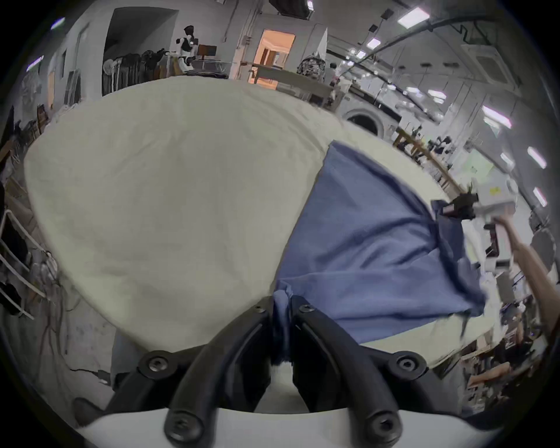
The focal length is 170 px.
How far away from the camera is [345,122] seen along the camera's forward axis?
0.706m

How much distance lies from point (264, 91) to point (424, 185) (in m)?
0.878

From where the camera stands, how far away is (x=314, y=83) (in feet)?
3.714

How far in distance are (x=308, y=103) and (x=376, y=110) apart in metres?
0.875

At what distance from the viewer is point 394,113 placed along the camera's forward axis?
1.066 metres

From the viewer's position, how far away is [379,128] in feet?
4.022

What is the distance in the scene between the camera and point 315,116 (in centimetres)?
51.8

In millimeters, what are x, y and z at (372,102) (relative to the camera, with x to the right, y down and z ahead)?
(811, -1080, 1062)

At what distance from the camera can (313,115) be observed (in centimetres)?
53.2

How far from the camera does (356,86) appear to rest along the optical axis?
1018 millimetres

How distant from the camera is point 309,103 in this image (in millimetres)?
730

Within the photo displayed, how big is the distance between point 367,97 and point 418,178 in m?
1.008

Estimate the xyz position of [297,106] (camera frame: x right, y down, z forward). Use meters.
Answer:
(0.068, -0.474, 0.557)

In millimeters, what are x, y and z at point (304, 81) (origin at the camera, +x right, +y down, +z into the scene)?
(224, -1299, 1136)

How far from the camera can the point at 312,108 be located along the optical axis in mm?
639
